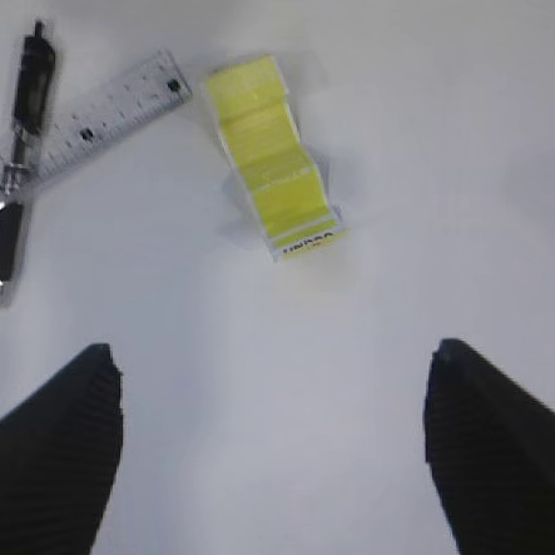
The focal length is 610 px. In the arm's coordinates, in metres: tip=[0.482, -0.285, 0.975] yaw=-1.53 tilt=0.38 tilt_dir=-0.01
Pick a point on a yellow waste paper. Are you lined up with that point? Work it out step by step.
Yellow waste paper: pixel (271, 176)
Going straight down, the gripper lands at: (256, 265)
Gap right in the picture ≈ 0.008 m
Gap up in the picture ≈ 0.045 m
Picture right, in the arm's axes = (cos(yaw), sin(yaw)) = (cos(-1.53), sin(-1.53)) = (0.041, -0.999)
Picture up, in the arm's axes = (-sin(yaw), cos(yaw)) = (0.999, 0.041)
Move = gap right * picture right + gap up * picture up = 0.008 * (0.041, -0.999) + 0.045 * (0.999, 0.041) = (0.045, -0.006) m
New position = tip + move = (0.482, -0.285) + (0.045, -0.006) = (0.527, -0.291) m
Distance to move = sqrt(0.045^2 + (-0.006)^2) = 0.045 m
Lined up (within 0.02 m)? 0.045 >= 0.02, so no
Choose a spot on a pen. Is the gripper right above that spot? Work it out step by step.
Pen: pixel (15, 160)
Going straight down, the gripper lands at: (256, 265)
Gap right in the picture ≈ -0.117 m
Gap up in the picture ≈ 0.053 m
Picture right, in the arm's axes = (cos(yaw), sin(yaw)) = (cos(-1.53), sin(-1.53)) = (0.041, -0.999)
Picture up, in the arm's axes = (-sin(yaw), cos(yaw)) = (0.999, 0.041)
Move = gap right * picture right + gap up * picture up = -0.117 * (0.041, -0.999) + 0.053 * (0.999, 0.041) = (0.048, 0.119) m
New position = tip + move = (0.482, -0.285) + (0.048, 0.119) = (0.530, -0.166) m
Distance to move = sqrt(0.048^2 + 0.119^2) = 0.128 m
Lined up (within 0.02 m)? 0.128 >= 0.02, so no
